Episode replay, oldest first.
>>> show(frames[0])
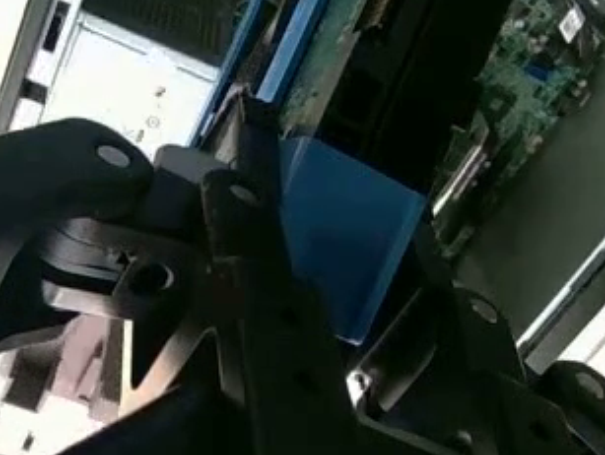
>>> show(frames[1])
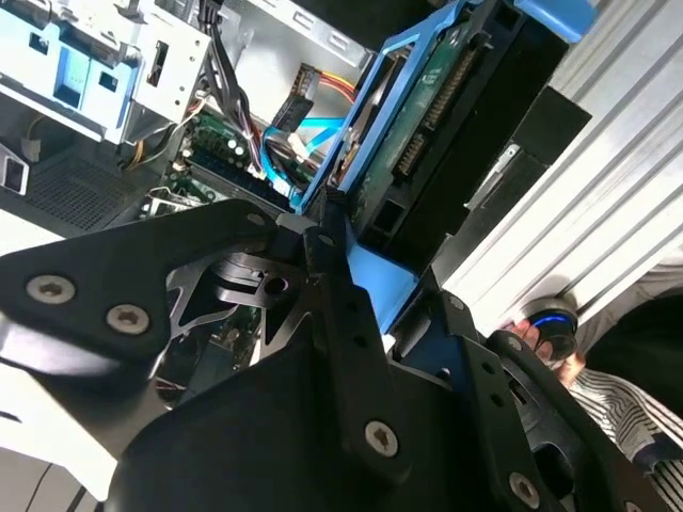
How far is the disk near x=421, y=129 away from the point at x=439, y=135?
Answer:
6 millimetres
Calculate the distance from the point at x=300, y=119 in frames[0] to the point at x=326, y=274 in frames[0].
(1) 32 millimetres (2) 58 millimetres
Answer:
(1)
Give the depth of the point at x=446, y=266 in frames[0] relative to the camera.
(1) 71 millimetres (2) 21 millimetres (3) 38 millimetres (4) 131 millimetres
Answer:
(4)
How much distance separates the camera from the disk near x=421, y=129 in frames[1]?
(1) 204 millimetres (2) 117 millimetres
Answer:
(2)
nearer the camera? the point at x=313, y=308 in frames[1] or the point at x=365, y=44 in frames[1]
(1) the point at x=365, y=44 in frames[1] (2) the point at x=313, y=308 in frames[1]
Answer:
(2)
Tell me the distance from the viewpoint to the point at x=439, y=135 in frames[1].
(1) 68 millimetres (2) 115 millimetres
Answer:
(2)
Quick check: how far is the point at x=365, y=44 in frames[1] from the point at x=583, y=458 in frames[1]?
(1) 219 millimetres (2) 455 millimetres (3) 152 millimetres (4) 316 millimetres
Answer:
(1)
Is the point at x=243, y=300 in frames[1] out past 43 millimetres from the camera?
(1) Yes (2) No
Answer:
(1)
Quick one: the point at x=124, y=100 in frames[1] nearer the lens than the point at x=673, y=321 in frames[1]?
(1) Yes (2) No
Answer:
(1)
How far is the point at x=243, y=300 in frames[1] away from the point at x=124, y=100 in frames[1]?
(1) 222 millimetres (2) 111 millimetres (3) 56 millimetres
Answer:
(1)
